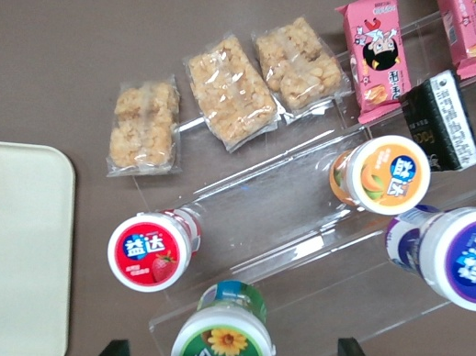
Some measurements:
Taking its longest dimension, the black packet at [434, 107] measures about 2.8 inches.
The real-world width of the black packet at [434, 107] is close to 1.8 inches.
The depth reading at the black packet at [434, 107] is 10.5 inches.
